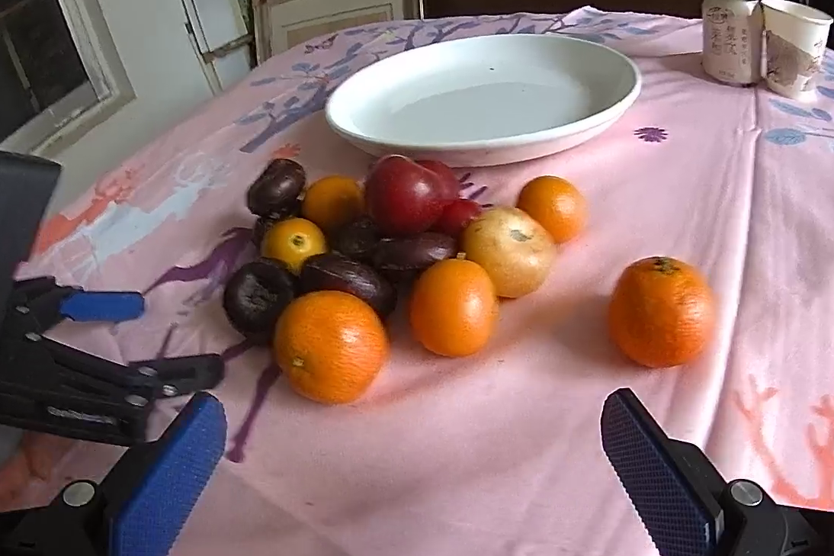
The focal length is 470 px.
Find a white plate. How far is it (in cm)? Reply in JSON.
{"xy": [486, 99], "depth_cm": 39.2}
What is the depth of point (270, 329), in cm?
21.8
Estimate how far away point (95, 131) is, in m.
1.109
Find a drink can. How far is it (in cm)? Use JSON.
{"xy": [732, 13], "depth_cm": 31.2}
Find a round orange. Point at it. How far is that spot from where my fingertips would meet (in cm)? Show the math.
Where the fingertips would meet: at (420, 393), depth ≈ 12.9 cm
Round orange: at (329, 340), depth ≈ 17.4 cm
Ahead = object depth - fingertip depth = 17.4 - 12.9 = 4.5 cm
Right of the fingertips ≈ -3.4 cm
Down from the fingertips ≈ -0.7 cm
Total distance = √(ahead² + right² + down²) = √(4.5² + (-3.4)² + (-0.7)²) = 5.7 cm
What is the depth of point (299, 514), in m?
0.155
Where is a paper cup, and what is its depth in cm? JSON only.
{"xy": [787, 75], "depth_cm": 30.4}
